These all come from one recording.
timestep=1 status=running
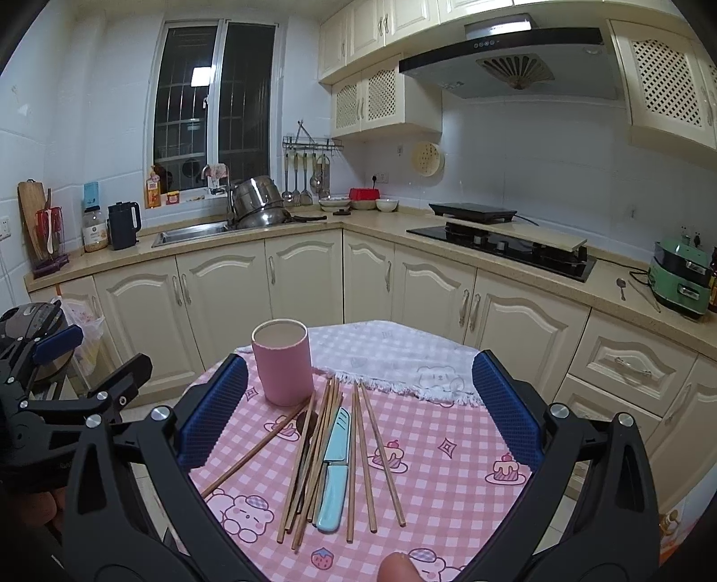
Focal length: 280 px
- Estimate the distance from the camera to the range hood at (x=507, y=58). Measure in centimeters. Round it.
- 71 centimetres.
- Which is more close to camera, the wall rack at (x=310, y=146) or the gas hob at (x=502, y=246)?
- The gas hob.
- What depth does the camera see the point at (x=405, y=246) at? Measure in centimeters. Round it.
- 113 centimetres.
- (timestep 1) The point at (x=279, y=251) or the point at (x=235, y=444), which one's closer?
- The point at (x=235, y=444).
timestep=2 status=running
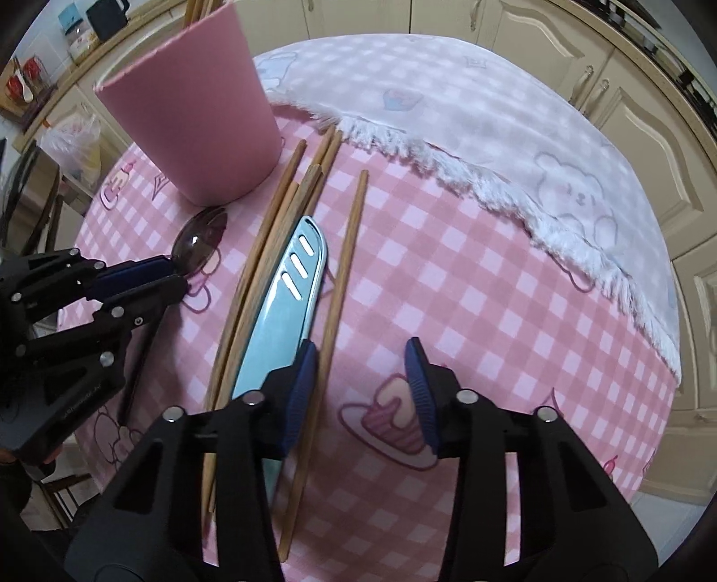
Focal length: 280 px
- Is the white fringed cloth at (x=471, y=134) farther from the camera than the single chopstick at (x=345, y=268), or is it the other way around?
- The white fringed cloth.
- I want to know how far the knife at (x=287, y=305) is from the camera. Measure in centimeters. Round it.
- 13 centimetres.
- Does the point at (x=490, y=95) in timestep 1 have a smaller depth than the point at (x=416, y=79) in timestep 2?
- No.
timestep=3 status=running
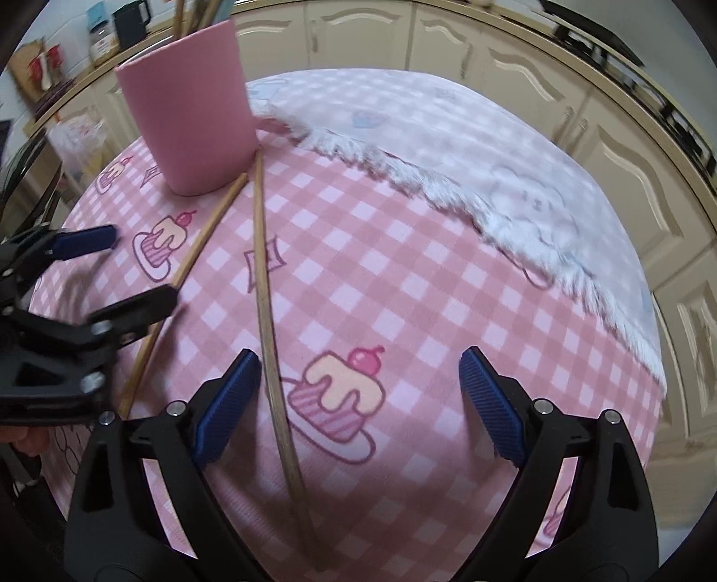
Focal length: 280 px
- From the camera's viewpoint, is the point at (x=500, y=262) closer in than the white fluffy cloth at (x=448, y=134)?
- Yes.
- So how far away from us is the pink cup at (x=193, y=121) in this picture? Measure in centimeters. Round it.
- 12 centimetres.
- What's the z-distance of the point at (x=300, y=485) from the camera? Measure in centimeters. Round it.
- 9 centimetres.
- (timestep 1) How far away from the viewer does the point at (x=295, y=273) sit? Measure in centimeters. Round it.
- 139 centimetres.
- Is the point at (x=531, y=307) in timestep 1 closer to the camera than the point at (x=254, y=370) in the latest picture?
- No.
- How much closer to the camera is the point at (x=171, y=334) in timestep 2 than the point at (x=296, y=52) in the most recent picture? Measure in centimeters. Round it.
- 63 centimetres.
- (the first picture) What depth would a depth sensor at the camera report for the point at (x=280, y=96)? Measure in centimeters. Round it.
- 156 centimetres.
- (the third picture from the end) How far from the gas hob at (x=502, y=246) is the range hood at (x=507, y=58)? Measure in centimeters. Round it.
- 77 centimetres.
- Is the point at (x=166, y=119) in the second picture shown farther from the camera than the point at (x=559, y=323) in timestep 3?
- No.
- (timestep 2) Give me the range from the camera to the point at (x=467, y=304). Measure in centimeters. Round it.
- 13 centimetres.
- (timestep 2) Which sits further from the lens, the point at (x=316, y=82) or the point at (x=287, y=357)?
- The point at (x=316, y=82).
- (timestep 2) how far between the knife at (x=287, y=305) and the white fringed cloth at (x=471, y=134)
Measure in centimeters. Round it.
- 16 centimetres.
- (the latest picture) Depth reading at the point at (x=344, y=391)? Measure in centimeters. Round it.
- 11 centimetres.
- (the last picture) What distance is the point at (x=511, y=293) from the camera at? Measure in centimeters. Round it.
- 14 centimetres.
